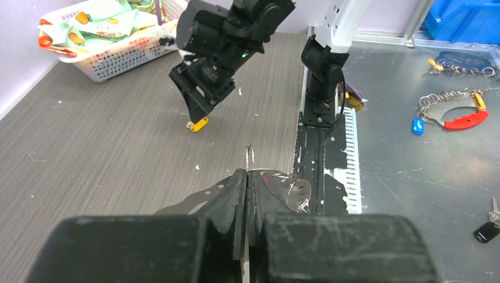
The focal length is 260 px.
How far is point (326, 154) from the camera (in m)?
0.53
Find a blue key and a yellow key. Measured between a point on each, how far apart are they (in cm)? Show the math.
Blue key: pixel (417, 127), depth ≈ 55.4 cm
Yellow key: pixel (195, 127), depth ≈ 57.2 cm
Offset across the image ≈ 49.0 cm
Depth offset = 57.2 − 55.4 = 1.8 cm
Straight-line distance = √(offset across the image² + depth offset²) = √(49.0² + 1.8²) = 49.0 cm
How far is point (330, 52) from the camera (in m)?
0.49
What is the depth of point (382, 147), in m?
0.53
